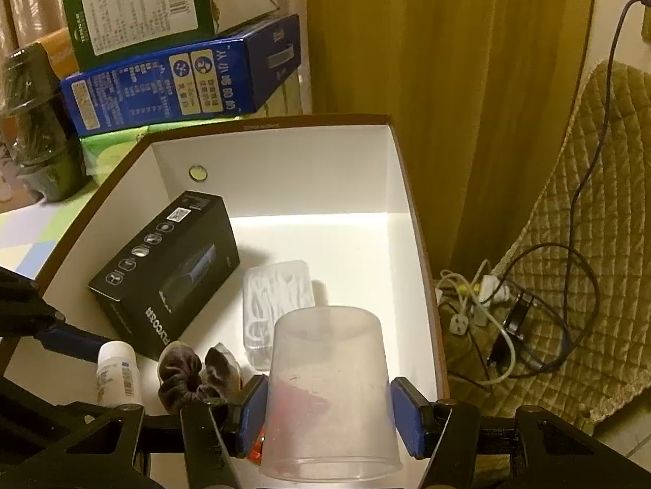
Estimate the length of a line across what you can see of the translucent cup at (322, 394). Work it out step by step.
Physical size ≈ 4.2 cm
Edge pixels: (268, 396), (389, 392)
Apparent size = √((389 - 268)² + (396 - 392)²) = 121 px
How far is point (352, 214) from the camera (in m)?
0.398
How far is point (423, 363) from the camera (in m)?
0.186
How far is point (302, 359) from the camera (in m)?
0.134
